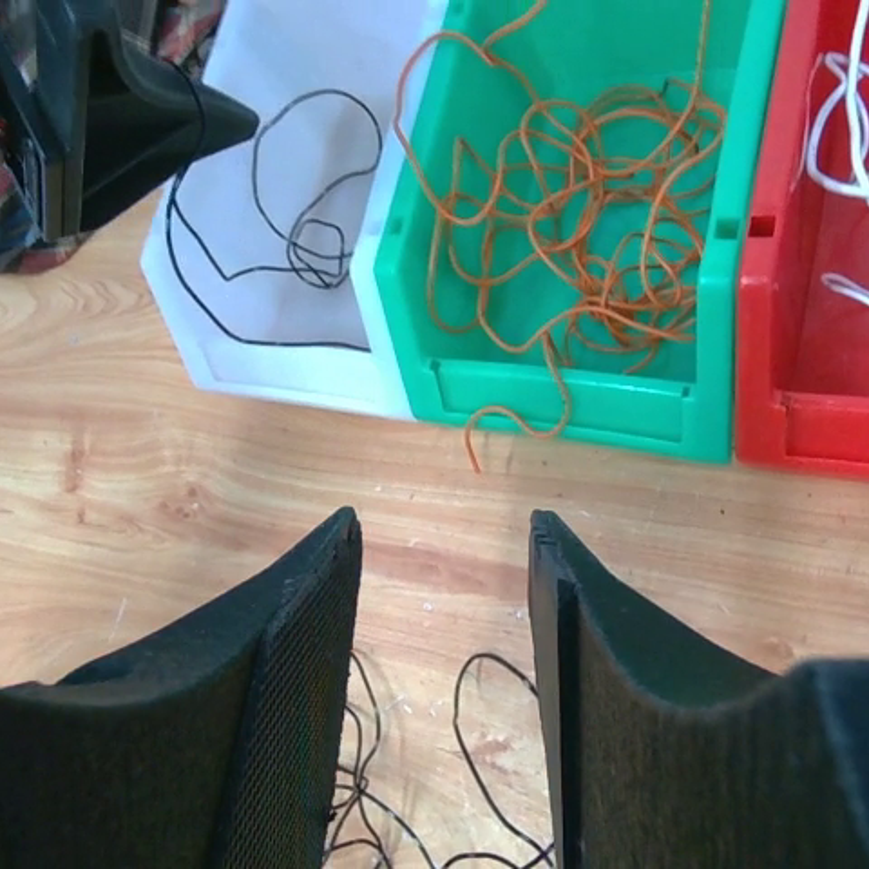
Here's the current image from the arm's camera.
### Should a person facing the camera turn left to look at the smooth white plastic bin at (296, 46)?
no

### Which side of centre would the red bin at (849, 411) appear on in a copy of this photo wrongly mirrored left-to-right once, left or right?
left

